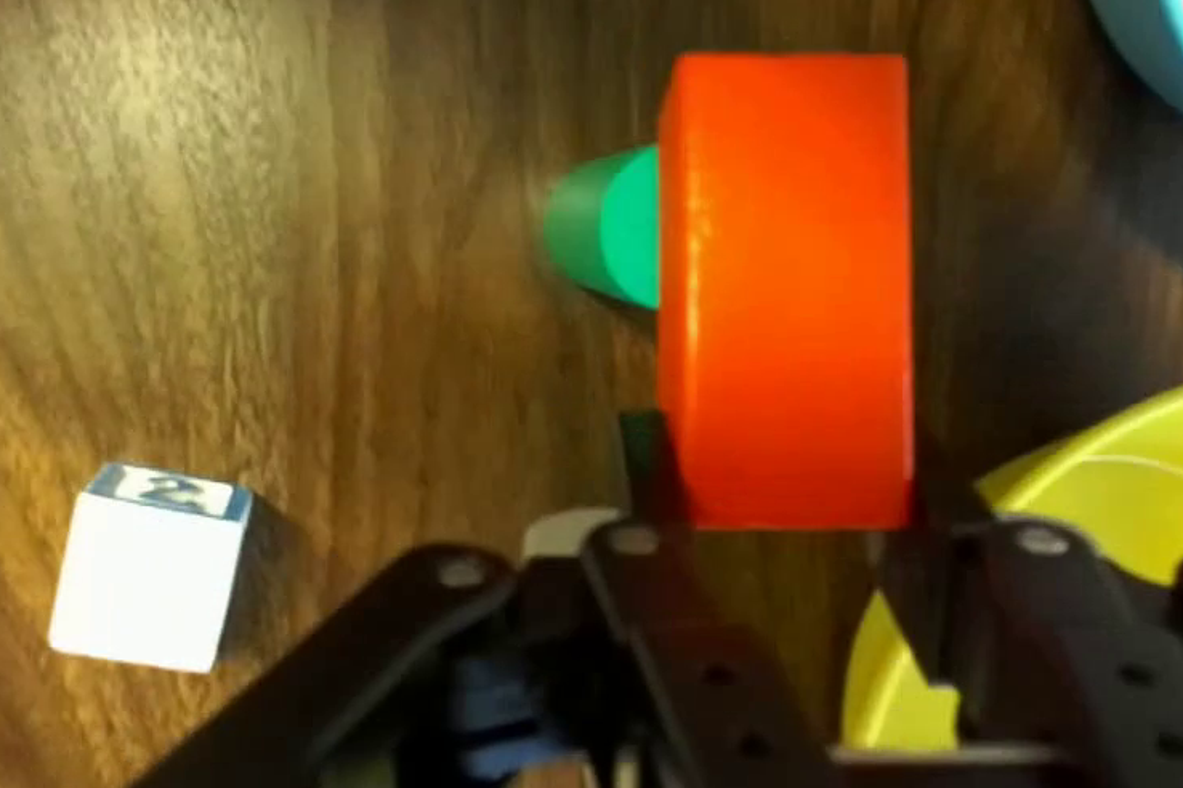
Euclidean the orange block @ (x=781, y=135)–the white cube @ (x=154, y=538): 14.1 cm
